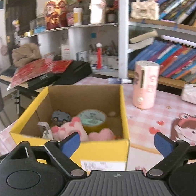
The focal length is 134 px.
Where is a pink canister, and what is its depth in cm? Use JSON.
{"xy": [146, 83], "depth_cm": 42.7}
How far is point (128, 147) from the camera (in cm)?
21.3
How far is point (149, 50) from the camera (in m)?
0.64
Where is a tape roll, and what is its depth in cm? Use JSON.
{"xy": [92, 119], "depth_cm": 36.5}
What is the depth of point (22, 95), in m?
1.97
